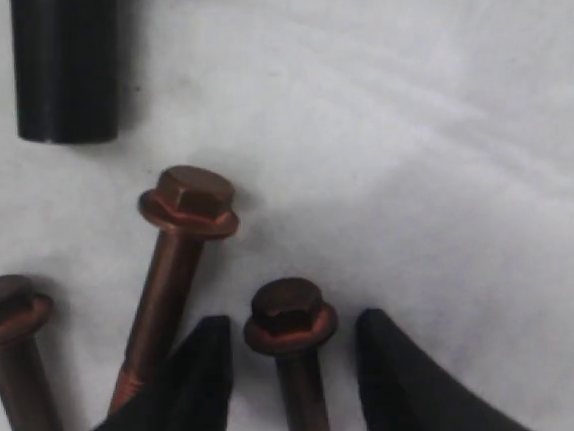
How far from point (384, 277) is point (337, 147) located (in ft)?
0.10

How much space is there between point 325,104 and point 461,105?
27 millimetres

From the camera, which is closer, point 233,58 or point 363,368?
point 233,58

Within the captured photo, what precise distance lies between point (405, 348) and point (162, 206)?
0.05 meters

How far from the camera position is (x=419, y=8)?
3.56 inches

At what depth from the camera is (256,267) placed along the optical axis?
10.7cm

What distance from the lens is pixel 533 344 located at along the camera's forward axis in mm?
114

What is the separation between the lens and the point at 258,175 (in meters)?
0.10

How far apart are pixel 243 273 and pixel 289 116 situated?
3.5 cm

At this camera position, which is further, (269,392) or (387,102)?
(269,392)

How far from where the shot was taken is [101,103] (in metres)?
0.09

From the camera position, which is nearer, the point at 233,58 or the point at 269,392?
the point at 233,58

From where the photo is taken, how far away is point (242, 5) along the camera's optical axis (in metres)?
0.09

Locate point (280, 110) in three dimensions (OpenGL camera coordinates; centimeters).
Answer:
(-0.1, 2.1, -9.6)

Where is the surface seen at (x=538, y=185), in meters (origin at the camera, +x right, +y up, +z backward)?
(0.052, 0.006, -0.102)

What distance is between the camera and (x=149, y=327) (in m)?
0.10

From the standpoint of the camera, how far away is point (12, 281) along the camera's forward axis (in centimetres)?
10.0

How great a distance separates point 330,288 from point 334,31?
53mm

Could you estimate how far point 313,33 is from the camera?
0.300 feet

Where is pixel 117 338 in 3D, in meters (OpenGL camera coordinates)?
(-0.038, -0.027, -0.111)
